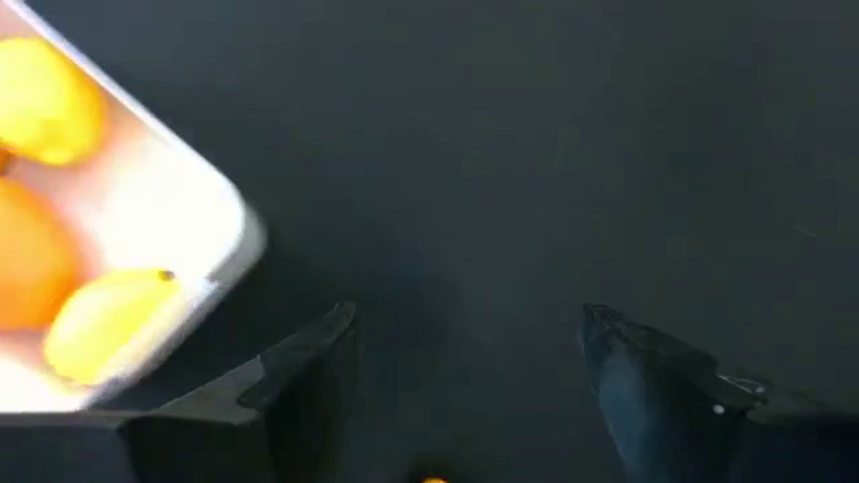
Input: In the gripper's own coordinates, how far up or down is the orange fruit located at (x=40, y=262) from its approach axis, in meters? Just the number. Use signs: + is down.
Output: 0.026
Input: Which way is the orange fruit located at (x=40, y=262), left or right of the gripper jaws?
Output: left
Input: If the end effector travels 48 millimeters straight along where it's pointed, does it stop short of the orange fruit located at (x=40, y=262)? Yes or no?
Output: Yes
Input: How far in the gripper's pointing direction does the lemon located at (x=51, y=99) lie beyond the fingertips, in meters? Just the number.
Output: 0.130
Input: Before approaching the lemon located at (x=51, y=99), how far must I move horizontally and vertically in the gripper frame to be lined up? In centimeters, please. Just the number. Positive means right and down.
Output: (-20.2, -5.1)
